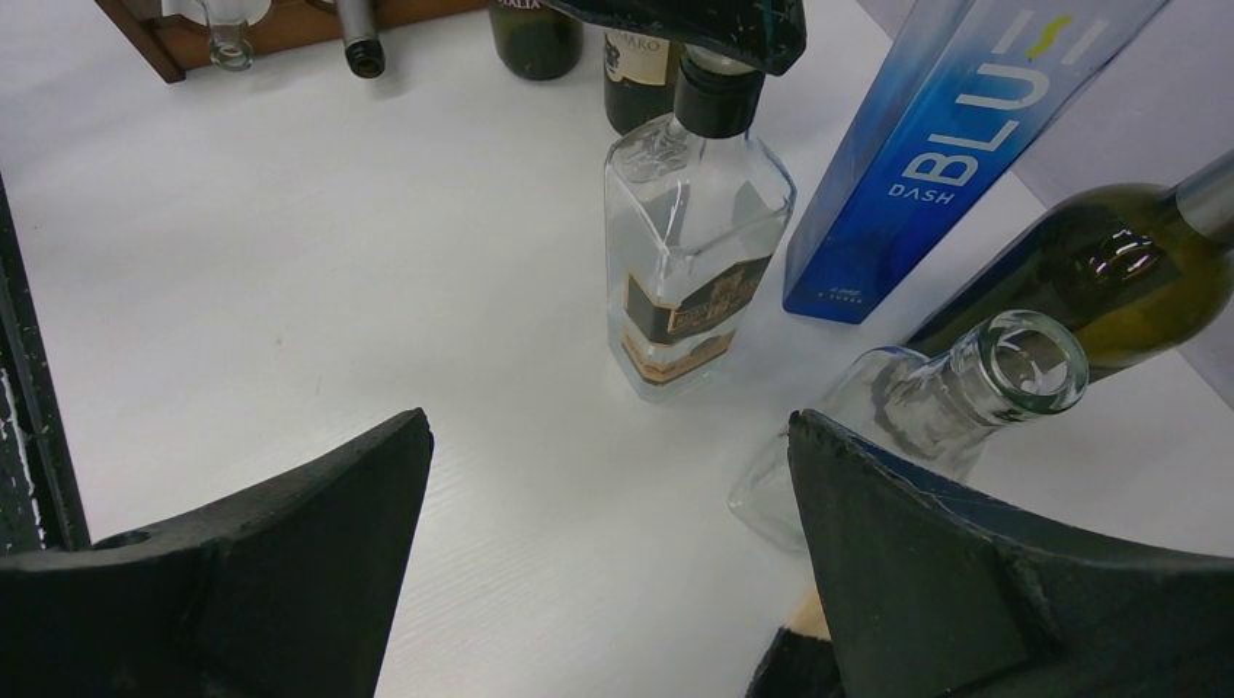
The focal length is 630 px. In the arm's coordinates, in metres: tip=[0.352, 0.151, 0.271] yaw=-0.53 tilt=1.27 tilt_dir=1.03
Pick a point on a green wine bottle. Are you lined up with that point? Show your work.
Green wine bottle: pixel (1119, 265)
Spot straight below the gripper: (592, 536)
Gap right in the image ≈ 0.198 m
Gap up in the image ≈ 0.080 m
Image right, in the arm's axes = (cos(yaw), sin(yaw)) = (cos(-0.53), sin(-0.53)) = (0.863, -0.506)
Image up, in the arm's axes = (-sin(yaw), cos(yaw)) = (0.506, 0.863)
Move = gap right · image right + gap up · image up = 0.198 · (0.863, -0.506) + 0.080 · (0.506, 0.863) = (0.211, -0.031) m
Target = tip + move = (0.352, 0.151) + (0.211, -0.031) = (0.563, 0.120) m
Length of the move = √(0.211² + (-0.031)²) = 0.213 m
Lined up (within 0.02 m)? 0.213 ≥ 0.02, so no
